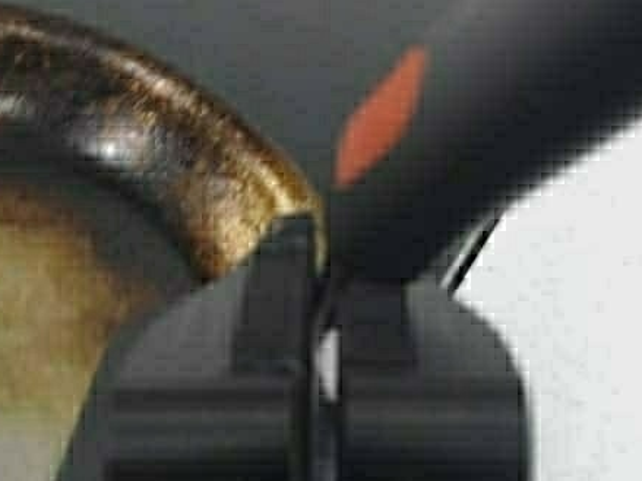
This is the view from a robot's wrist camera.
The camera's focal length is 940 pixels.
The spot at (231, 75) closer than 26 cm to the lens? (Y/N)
N

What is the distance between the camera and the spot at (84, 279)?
Along the camera's viewing axis, the spot at (84, 279) is 32.4 cm out.

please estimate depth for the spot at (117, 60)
Seen from the camera, the spot at (117, 60) lies at a depth of 35.2 cm.

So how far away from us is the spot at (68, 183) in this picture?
The spot at (68, 183) sits 34.4 cm from the camera.

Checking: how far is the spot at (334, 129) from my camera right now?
Relative to the camera, the spot at (334, 129) sits at a depth of 41.7 cm.

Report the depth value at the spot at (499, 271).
The image puts the spot at (499, 271) at a depth of 36.1 cm.

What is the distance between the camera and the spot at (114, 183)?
The range from the camera to the spot at (114, 183) is 34.8 cm.

